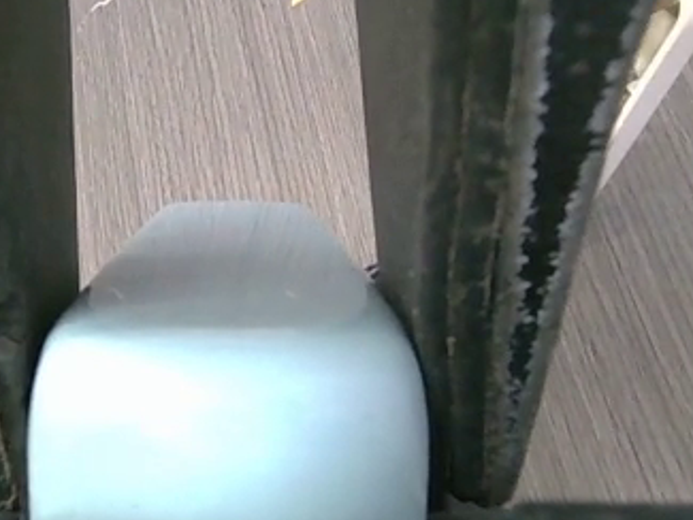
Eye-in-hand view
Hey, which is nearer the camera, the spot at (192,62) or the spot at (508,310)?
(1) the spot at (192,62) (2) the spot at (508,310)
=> (2)
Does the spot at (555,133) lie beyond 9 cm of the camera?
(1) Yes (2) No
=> (2)
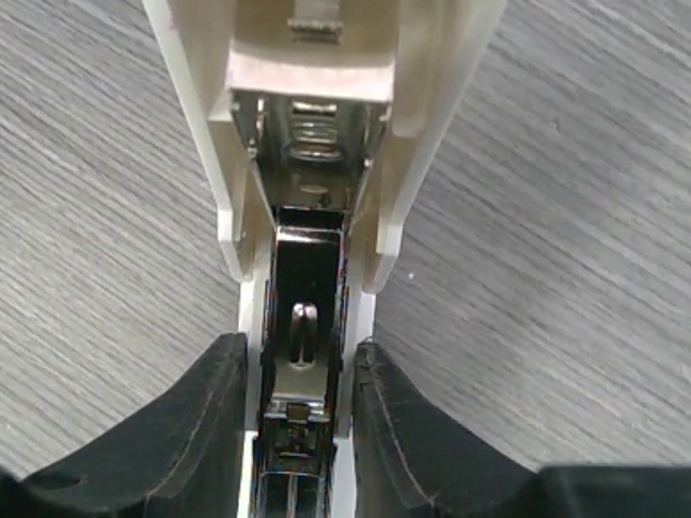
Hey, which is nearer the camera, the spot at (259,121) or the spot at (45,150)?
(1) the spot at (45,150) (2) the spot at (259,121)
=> (2)
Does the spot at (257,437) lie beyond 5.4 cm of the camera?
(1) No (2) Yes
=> (2)
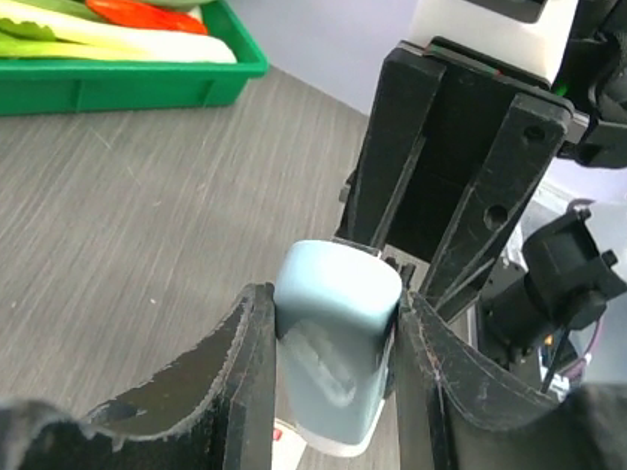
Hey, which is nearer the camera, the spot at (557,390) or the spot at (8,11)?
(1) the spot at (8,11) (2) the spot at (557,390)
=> (1)
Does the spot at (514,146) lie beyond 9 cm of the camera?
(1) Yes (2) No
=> (1)
